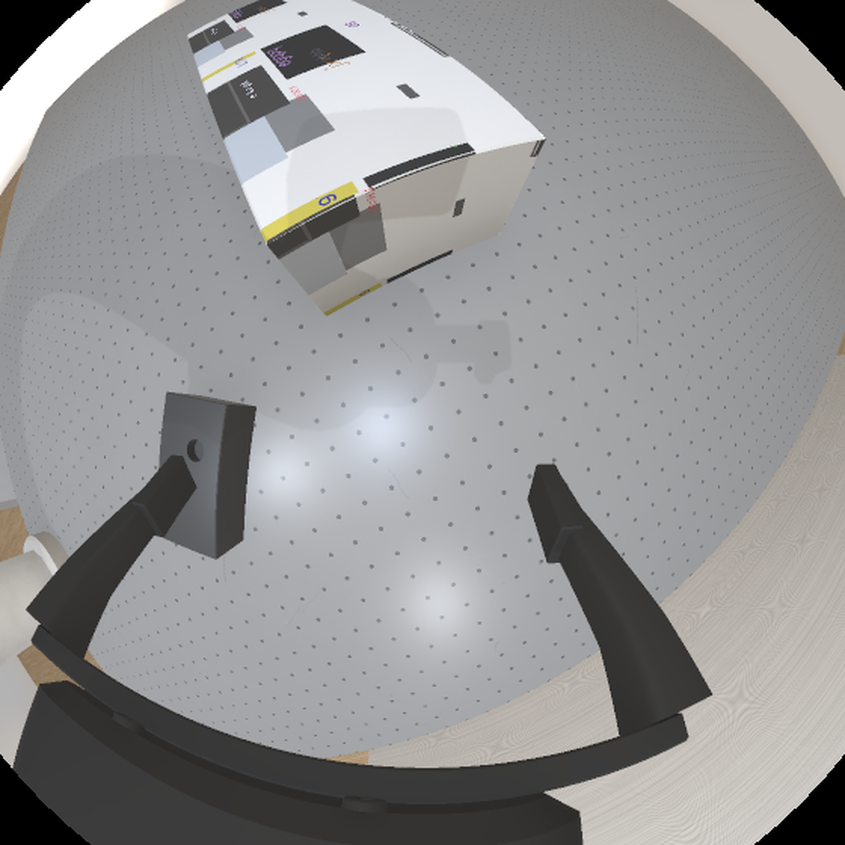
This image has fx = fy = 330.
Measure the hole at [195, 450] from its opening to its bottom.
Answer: 0.006 meters.
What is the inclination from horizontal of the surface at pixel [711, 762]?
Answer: 90°.
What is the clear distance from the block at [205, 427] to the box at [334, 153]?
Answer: 0.054 meters.
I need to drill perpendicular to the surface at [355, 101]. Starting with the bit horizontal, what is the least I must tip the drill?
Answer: 90°.
